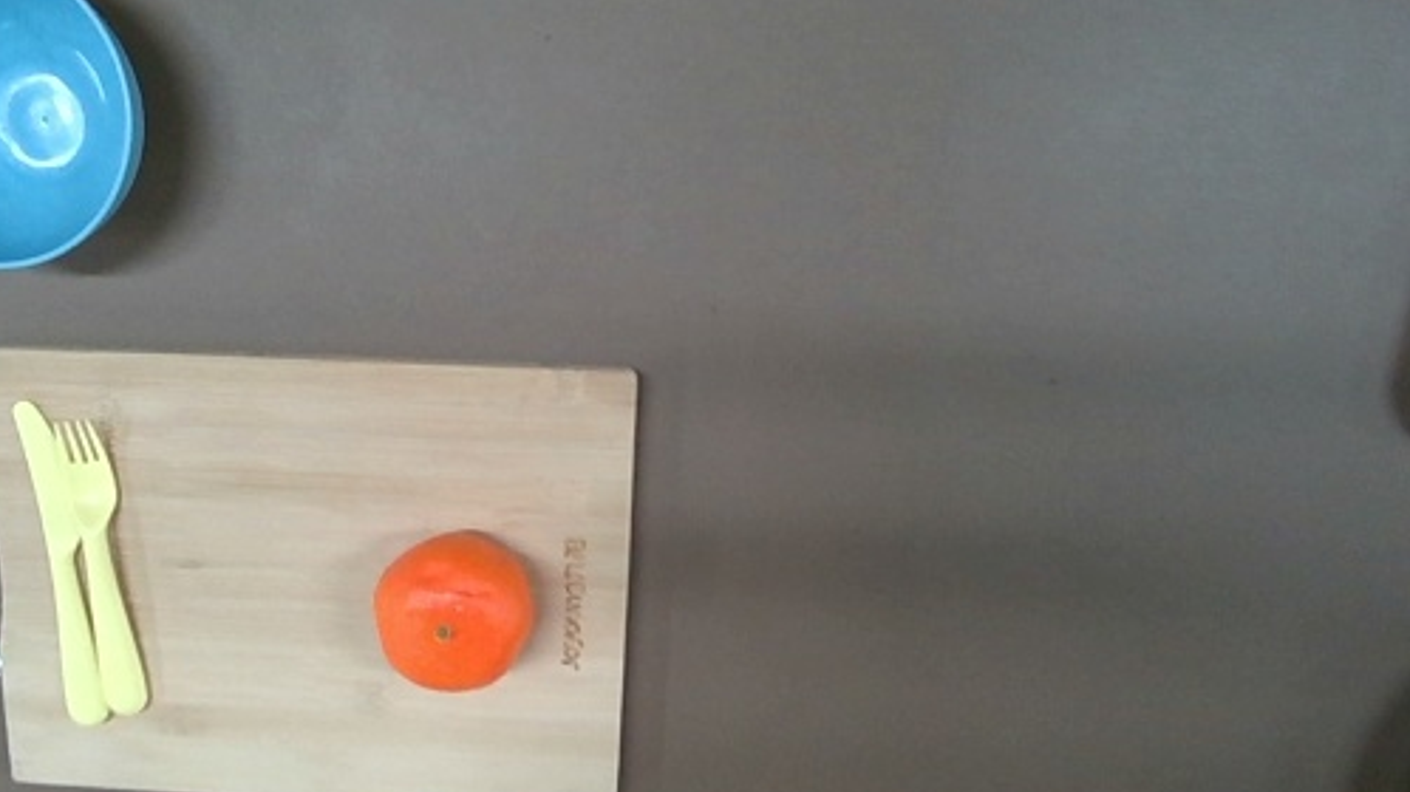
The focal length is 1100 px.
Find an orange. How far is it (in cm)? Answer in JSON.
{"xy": [454, 601], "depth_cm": 50.0}
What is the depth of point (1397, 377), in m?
0.521
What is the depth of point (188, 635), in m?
0.572
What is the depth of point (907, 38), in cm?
49.5
